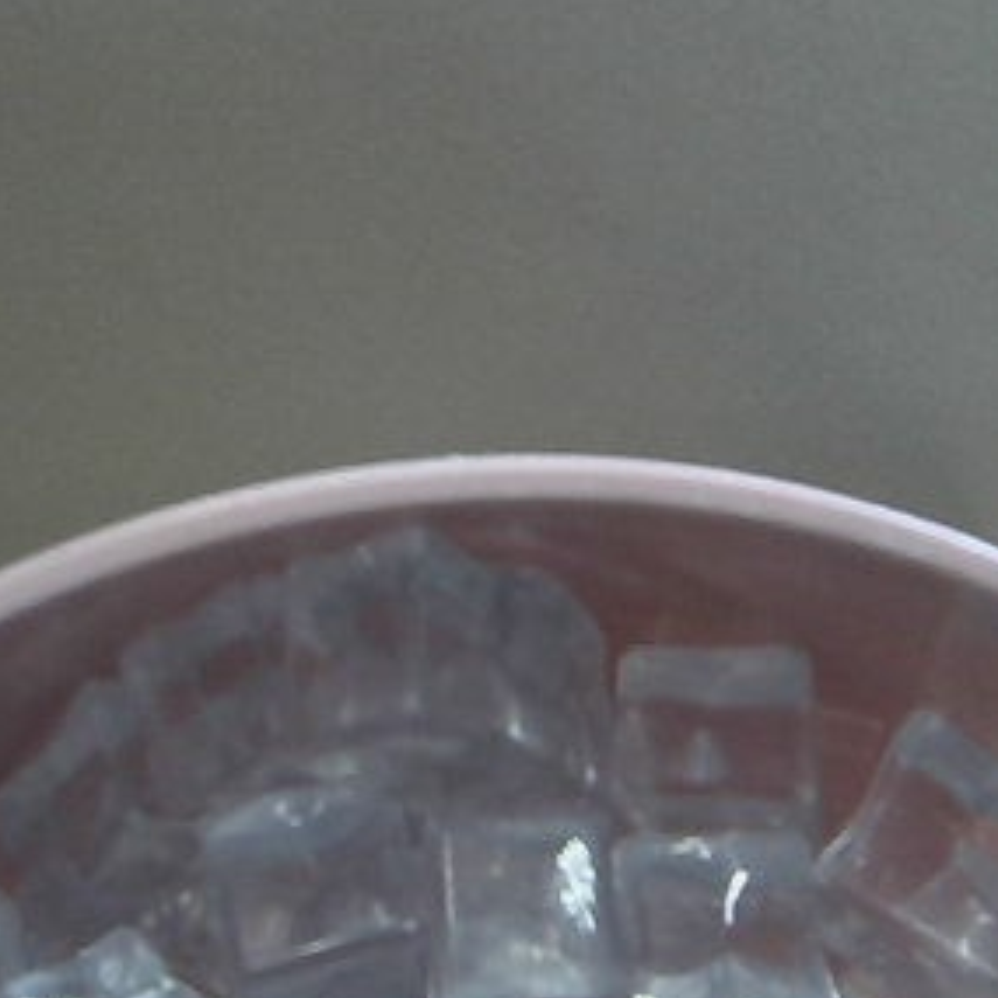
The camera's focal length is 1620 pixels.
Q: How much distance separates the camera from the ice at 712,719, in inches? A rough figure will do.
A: 7 in or so.
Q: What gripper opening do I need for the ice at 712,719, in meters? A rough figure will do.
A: Probably around 0.02 m.
